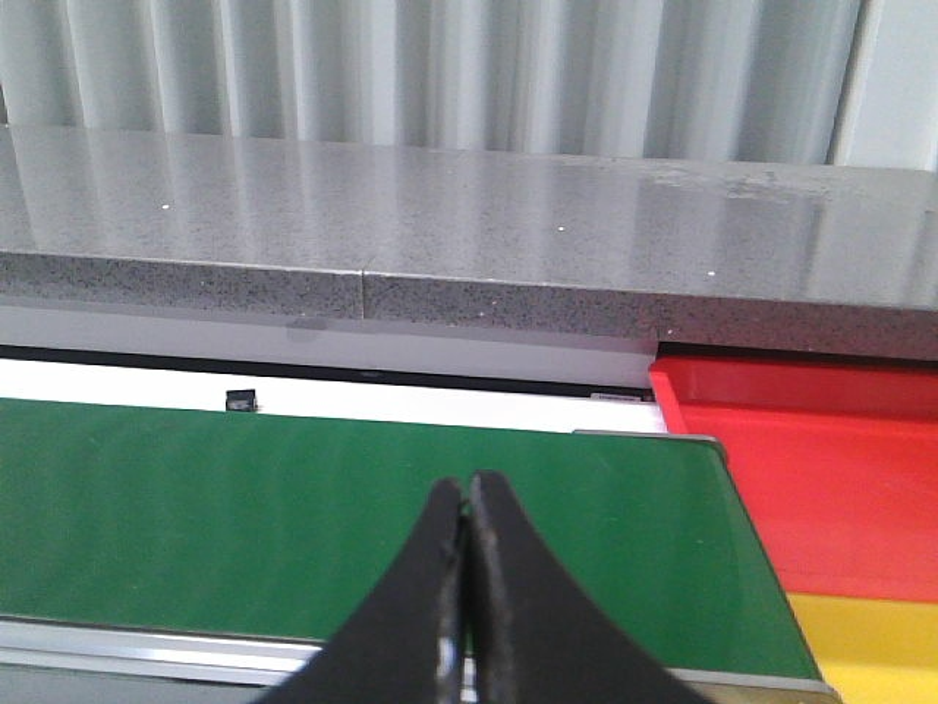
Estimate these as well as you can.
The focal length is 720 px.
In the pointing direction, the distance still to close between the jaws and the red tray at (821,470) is 328 millimetres.
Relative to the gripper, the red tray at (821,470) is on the right.
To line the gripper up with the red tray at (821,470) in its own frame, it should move 233 millimetres to the right and 184 millimetres down.
